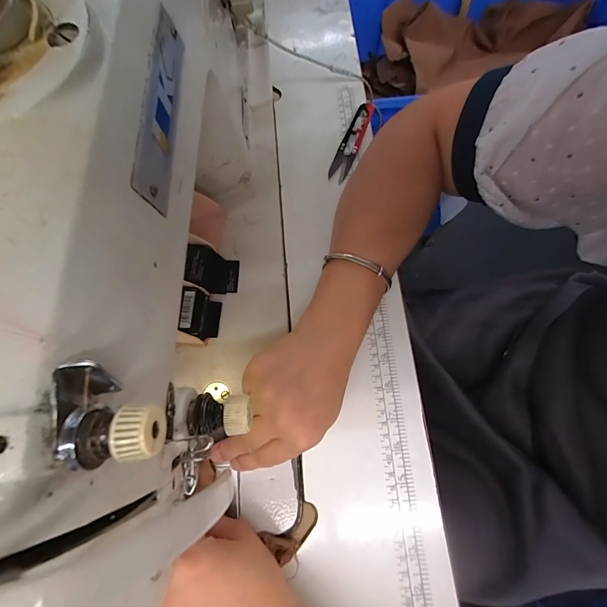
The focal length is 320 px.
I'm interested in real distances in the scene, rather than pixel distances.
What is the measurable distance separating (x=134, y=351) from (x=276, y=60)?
0.397 m

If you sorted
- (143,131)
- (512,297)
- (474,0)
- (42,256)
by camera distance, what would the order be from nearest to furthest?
(42,256)
(143,131)
(512,297)
(474,0)

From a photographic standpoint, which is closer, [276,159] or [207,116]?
[207,116]

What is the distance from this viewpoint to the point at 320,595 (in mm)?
247

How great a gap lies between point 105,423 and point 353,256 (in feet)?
0.698

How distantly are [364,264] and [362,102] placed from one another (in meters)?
0.226

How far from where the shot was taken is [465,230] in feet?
2.545

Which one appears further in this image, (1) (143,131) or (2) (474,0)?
(2) (474,0)

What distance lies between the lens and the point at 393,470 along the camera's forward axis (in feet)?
0.886

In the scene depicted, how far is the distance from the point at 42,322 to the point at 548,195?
31.9cm

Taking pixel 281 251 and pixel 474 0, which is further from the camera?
pixel 474 0

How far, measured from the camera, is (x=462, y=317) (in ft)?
1.511

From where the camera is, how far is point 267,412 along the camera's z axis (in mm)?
226

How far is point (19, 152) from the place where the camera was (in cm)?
10.2

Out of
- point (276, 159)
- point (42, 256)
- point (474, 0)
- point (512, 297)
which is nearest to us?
point (42, 256)

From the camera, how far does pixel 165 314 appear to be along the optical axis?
0.143 metres

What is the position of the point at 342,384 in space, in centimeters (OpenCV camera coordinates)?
(3.1, 6.4, 25.1)

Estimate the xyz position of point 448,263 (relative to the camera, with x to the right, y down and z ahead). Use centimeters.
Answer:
(39.5, -10.8, 86.5)

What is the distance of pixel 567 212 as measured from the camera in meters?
0.254

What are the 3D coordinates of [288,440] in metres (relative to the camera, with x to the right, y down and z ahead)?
(-0.011, 0.097, 0.225)

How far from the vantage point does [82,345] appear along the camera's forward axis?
0.098 meters

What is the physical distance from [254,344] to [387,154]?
0.216 meters

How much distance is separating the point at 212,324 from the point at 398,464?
0.209 m
